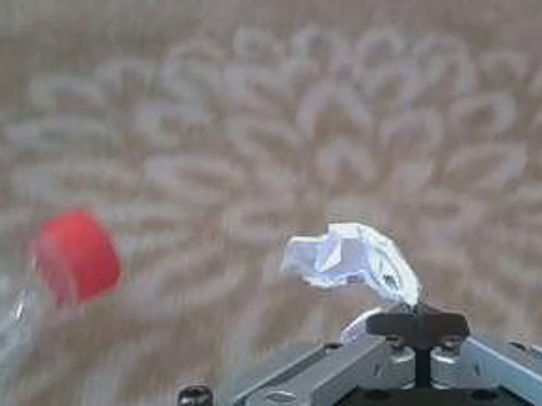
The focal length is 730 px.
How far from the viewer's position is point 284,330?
0.283m

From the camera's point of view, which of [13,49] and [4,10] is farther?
[4,10]

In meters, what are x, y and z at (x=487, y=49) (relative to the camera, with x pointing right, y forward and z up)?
(0.149, 0.481, 0.106)

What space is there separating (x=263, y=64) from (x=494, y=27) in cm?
17.8

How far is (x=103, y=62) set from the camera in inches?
18.52

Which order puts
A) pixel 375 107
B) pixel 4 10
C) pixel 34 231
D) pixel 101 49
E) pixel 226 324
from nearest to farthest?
pixel 226 324, pixel 34 231, pixel 375 107, pixel 101 49, pixel 4 10

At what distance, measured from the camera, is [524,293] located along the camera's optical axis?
0.295m

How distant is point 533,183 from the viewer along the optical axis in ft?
1.170

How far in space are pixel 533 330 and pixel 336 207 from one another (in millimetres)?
109

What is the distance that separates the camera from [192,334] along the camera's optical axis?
284mm

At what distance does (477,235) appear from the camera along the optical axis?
326mm

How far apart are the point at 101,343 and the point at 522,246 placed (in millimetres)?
181

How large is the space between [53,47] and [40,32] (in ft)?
0.090

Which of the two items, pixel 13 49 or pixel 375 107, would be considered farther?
pixel 13 49

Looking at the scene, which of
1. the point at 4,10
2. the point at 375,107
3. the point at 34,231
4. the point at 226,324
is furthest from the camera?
the point at 4,10

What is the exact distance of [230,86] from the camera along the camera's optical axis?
1.447 ft

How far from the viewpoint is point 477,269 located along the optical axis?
307 millimetres

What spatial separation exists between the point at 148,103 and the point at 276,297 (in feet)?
0.578

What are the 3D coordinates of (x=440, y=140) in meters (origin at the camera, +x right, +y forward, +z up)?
(0.093, 0.391, 0.034)

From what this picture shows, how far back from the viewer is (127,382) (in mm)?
267

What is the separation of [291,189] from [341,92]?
104mm

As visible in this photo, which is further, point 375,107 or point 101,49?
point 101,49

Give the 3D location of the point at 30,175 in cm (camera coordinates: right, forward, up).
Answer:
(-11.5, 37.2, 1.4)
